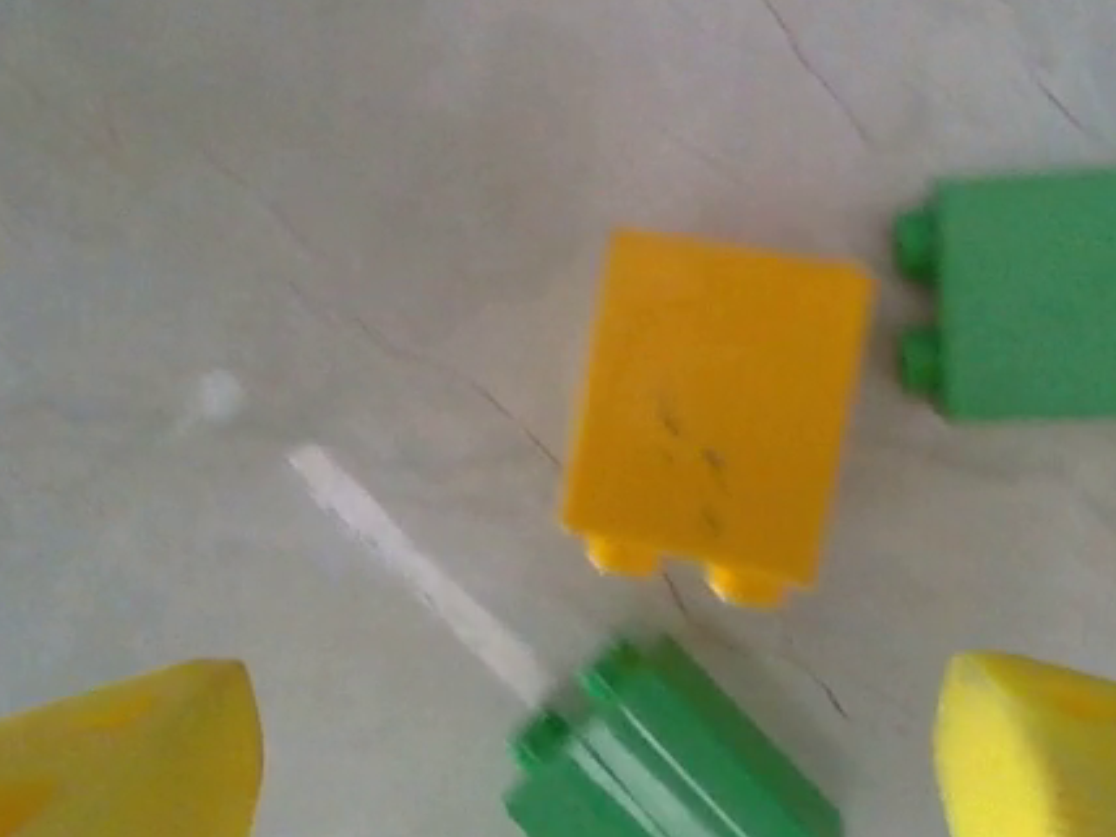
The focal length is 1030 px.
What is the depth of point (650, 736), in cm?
14.1
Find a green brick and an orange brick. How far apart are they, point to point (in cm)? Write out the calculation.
Green brick: pixel (676, 793), depth ≈ 14.0 cm
Orange brick: pixel (713, 418), depth ≈ 12.2 cm
Difference across the image ≈ 5.4 cm
Depth difference = 14.0 - 12.2 = 1.8 cm
Total distance = √(difference across the image² + depth difference²) = √(5.4² + 1.8²) = 5.7 cm
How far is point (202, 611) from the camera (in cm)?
17.4
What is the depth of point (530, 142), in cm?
15.9
